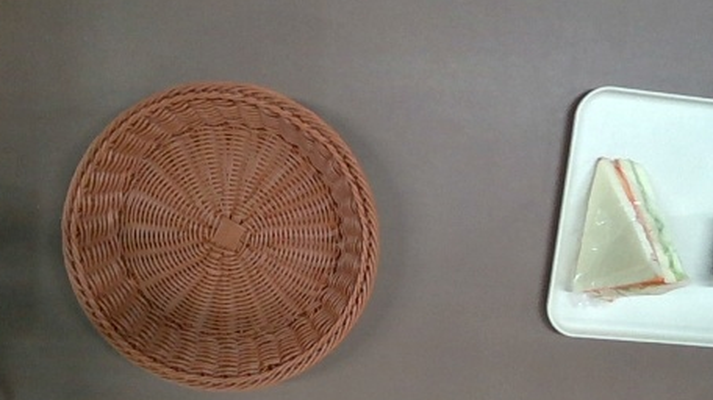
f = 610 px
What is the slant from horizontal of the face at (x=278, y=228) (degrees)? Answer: 1°
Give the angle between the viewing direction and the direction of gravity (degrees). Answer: 6°
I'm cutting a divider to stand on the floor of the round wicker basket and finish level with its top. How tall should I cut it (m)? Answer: 0.049 m
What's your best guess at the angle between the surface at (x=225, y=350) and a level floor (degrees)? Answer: 48°
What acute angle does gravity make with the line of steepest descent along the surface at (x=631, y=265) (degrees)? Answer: 11°
